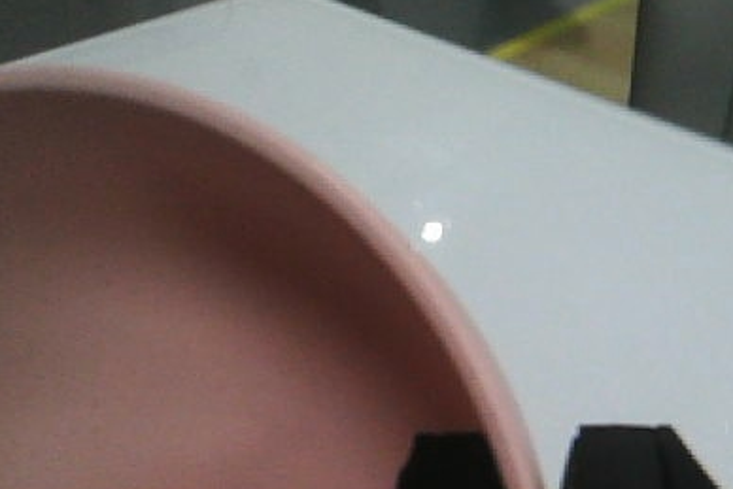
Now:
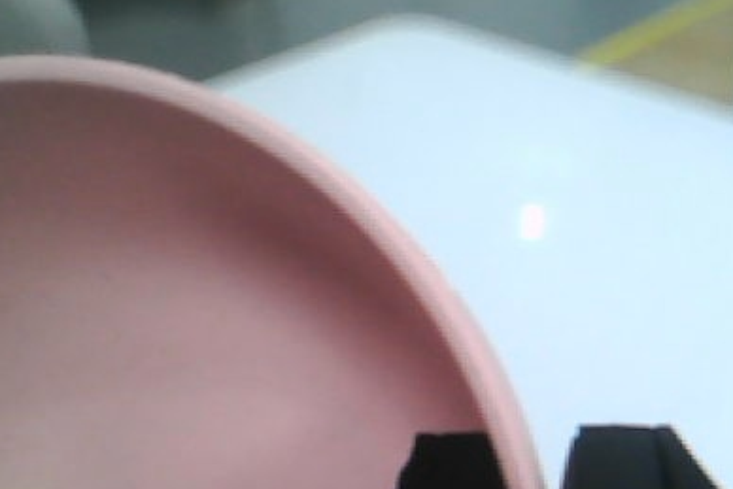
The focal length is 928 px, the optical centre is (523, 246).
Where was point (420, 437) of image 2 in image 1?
on the gripper
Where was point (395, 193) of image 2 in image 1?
hidden
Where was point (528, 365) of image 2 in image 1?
hidden
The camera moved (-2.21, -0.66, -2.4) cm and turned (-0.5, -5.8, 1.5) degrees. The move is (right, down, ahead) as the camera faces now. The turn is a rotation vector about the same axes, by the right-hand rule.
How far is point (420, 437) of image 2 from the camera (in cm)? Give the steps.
Match in image 1: it moves with the camera, so can't triangulate
Estimated depth: about 11.2 cm
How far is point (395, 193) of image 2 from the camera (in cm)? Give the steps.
Match in image 1: hidden, so can't triangulate
Estimated depth: about 61.6 cm
